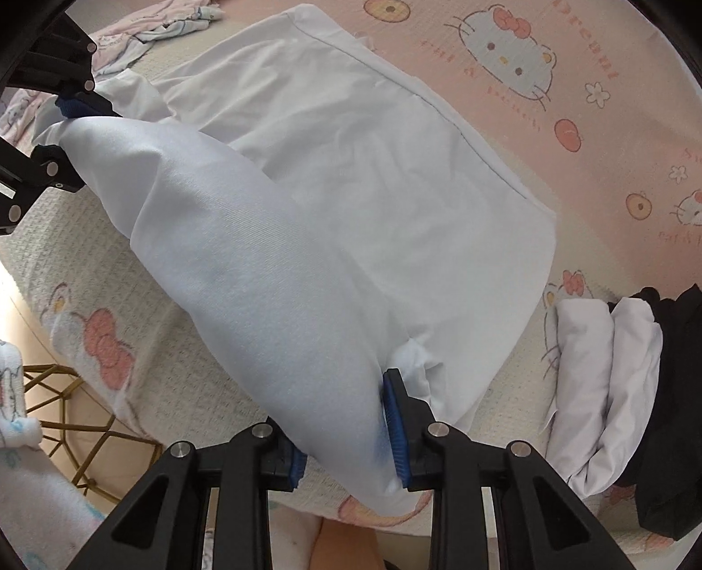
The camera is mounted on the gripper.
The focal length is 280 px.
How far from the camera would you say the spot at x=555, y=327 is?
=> ~19.6 cm
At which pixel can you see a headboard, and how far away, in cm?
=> headboard not visible
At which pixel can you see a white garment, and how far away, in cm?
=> x=361, y=183, 15.0 cm
